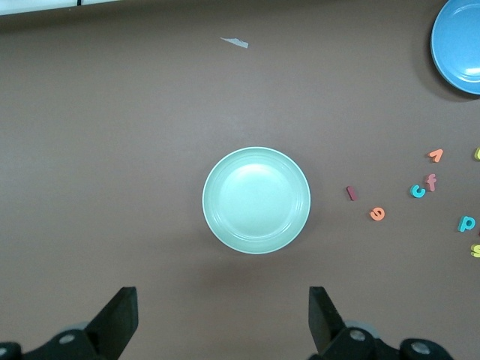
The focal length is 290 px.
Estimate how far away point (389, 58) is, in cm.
54.3
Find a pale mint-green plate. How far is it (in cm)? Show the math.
Location: (256, 199)
Endpoints: (202, 200), (310, 200)
Size in pixels = 310 − 202 = 108 px
Actual size ≈ 19.6 cm
Depth = focal length × actual size ÷ size in pixels = 290 × 19.6 ÷ 108 = 52.6 cm
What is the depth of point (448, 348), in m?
0.570
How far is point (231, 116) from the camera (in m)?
0.548
